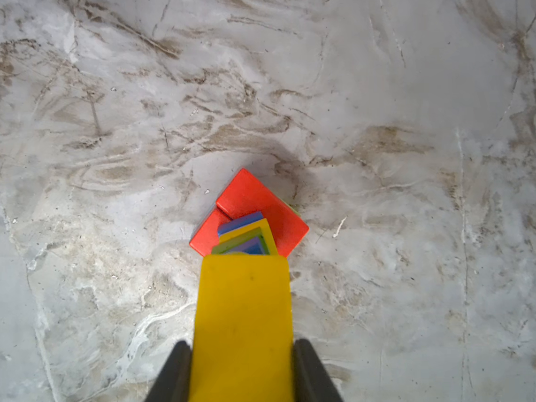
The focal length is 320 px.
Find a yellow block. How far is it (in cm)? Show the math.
Position in the image: (241, 371)
Edges: (193, 338), (292, 339)
Apparent size = sqrt((292 - 193)^2 + (339 - 338)^2) = 99 px
Physical size ≈ 2.8 cm
Distance = focal length * physical size / apparent size = 320 * 2.8 / 99 = 9.1 cm
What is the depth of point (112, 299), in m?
0.259
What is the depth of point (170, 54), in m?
0.243
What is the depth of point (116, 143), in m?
0.248
